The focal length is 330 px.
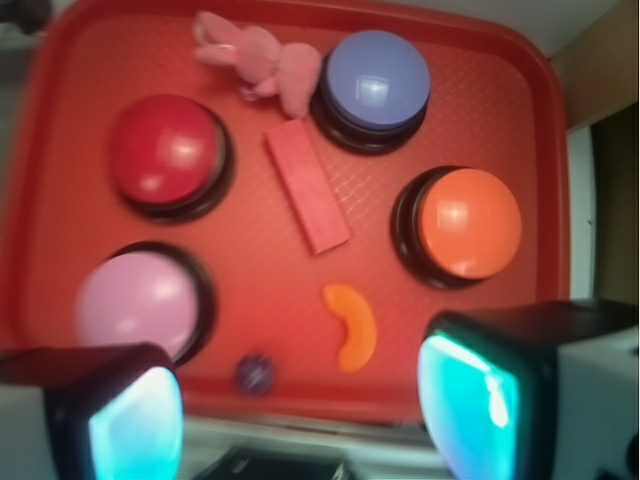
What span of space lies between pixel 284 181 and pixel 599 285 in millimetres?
265

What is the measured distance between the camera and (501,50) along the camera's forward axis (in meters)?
0.253

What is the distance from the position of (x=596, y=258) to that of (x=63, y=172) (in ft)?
1.368

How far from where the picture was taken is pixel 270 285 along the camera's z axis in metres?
0.226

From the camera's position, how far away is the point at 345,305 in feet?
0.729

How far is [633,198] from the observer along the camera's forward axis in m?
0.227

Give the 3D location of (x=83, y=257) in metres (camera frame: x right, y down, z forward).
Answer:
(-0.151, 0.009, 0.219)

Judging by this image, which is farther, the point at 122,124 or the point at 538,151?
the point at 538,151

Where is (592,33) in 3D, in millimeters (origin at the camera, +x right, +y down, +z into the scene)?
(220, -162, 217)

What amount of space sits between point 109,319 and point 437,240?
20.2cm

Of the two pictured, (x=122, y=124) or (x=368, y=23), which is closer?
(x=122, y=124)

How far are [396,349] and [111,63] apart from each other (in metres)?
0.295

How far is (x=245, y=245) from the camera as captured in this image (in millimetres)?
228

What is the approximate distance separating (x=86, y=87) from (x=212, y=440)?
26.5 cm

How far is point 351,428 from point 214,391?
9.3 centimetres

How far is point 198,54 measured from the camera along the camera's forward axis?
0.207 m

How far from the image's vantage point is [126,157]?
0.193 metres

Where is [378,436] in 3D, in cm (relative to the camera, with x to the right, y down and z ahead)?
(5.0, 12.8, 21.5)

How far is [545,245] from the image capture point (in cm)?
23.9

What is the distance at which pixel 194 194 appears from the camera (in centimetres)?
20.5

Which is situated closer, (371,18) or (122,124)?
(122,124)
